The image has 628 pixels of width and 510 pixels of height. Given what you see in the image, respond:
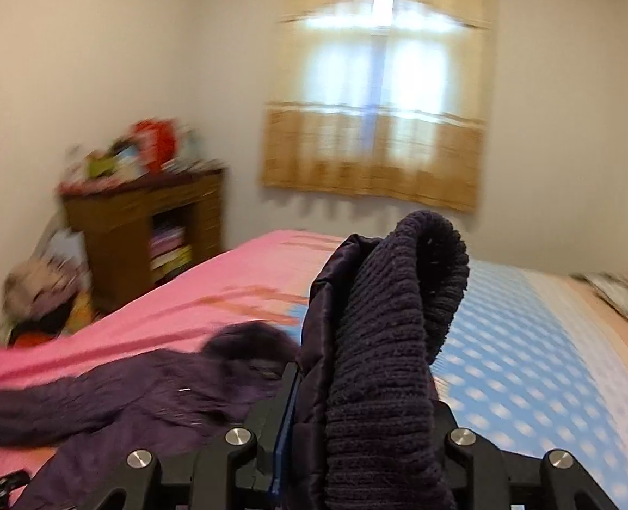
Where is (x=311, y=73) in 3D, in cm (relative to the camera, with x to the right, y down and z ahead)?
(-4.5, -120.1, 200.6)

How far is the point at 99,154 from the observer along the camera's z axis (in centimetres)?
179.6

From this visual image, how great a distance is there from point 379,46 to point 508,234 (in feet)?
4.78

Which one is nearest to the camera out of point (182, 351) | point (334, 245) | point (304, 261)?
point (182, 351)

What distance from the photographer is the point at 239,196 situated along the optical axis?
8.009ft

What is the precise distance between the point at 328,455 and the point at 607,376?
0.86 meters

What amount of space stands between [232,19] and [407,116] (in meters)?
1.57

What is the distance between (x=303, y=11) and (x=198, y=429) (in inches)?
95.91

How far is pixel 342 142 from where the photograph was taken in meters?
2.05

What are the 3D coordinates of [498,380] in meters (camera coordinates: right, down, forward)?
(0.360, 0.242, 0.559)

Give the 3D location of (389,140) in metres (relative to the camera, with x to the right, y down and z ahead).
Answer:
(0.450, -0.708, 1.954)

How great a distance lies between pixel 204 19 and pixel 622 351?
3211 millimetres

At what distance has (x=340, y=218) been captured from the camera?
223.9cm

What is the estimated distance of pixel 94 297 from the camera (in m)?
1.69

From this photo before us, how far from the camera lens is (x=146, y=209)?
5.705 feet

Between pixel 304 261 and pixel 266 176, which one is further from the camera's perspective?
pixel 266 176

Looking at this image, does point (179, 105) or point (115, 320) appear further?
point (179, 105)

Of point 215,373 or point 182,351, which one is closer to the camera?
point 215,373

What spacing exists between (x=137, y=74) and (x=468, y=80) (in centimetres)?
218.3

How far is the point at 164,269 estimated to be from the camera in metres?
2.04

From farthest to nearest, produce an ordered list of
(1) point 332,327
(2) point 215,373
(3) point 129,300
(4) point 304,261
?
(3) point 129,300 > (4) point 304,261 > (2) point 215,373 > (1) point 332,327

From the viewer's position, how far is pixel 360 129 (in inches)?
78.52

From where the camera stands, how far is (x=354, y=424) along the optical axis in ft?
0.24
